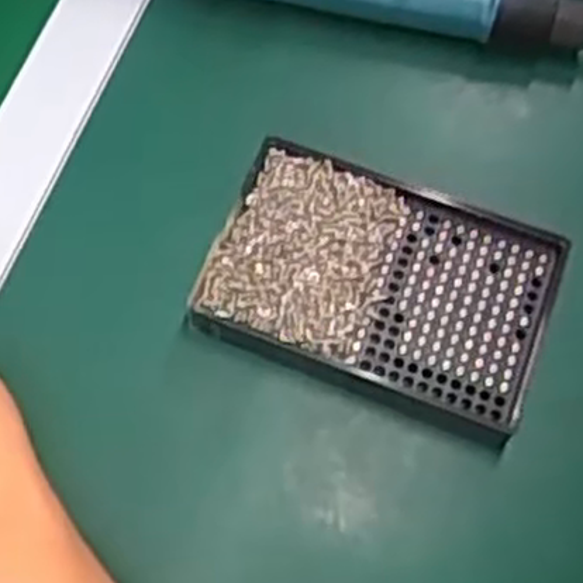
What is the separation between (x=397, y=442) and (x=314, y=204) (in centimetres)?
10.4

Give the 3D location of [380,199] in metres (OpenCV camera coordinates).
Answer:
(0.038, -0.040, 0.470)

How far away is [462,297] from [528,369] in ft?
0.13

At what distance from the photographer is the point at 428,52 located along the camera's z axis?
516 mm

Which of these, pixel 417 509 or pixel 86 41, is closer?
pixel 417 509

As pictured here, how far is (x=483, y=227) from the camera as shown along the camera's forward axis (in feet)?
1.55

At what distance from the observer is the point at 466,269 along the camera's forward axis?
0.47 m

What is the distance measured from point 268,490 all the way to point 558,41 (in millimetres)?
244

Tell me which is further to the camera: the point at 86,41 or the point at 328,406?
the point at 86,41

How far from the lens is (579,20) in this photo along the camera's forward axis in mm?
501

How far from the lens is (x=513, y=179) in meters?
0.51

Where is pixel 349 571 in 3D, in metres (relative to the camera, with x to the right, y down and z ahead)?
(0.022, 0.110, 0.442)

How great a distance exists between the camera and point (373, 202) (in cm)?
46.9

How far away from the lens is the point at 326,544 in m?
0.44

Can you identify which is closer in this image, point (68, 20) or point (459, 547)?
point (459, 547)

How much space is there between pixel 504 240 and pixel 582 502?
0.11m

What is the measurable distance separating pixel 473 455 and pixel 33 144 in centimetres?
23.6

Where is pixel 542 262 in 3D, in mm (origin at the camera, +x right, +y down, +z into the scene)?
(104, -13, 465)

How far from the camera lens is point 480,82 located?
0.52 meters

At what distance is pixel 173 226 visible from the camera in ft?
1.61
